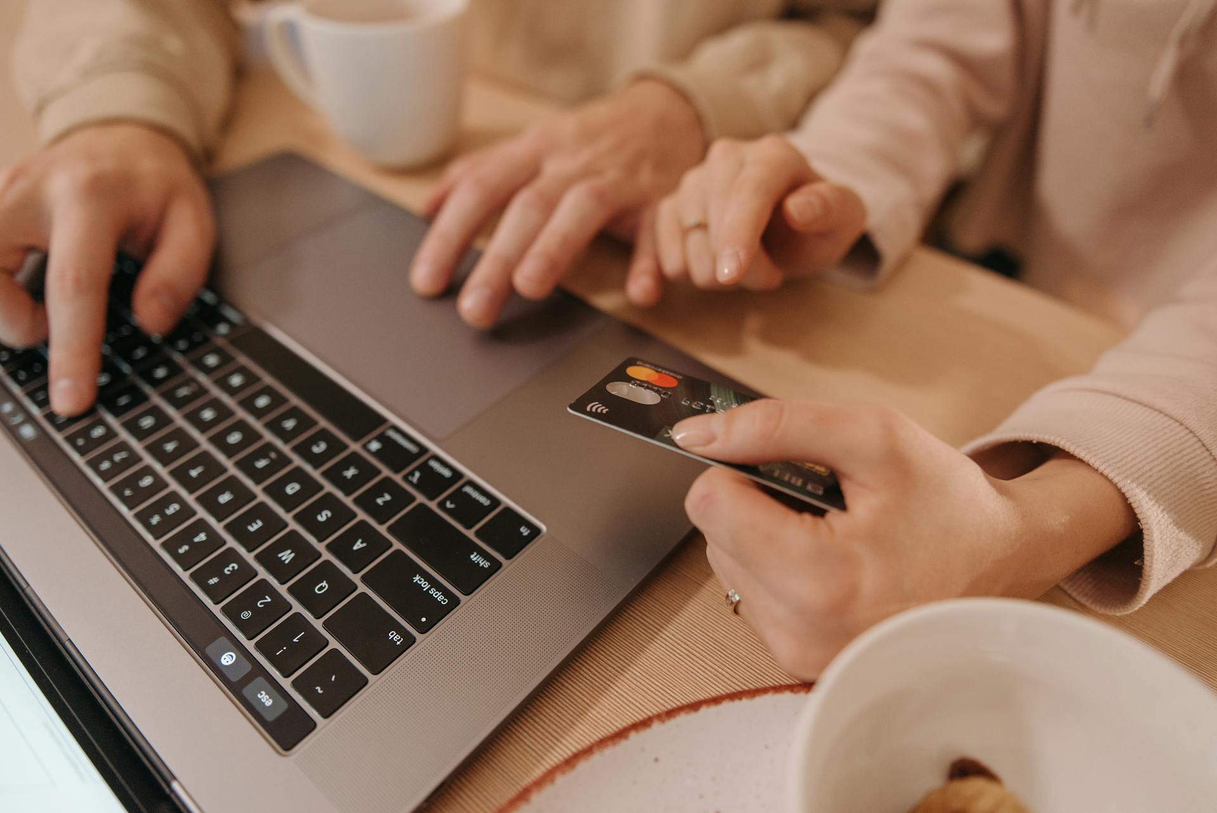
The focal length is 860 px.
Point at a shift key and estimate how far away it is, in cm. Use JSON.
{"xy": [444, 548], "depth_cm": 28.9}
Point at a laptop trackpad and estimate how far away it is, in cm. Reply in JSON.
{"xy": [395, 320], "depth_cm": 38.2}
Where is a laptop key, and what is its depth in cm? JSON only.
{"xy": [310, 385], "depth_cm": 34.8}
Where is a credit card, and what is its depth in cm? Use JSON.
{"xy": [682, 399], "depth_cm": 27.1}
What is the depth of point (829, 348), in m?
0.381
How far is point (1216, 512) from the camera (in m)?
0.288
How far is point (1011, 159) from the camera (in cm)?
53.7
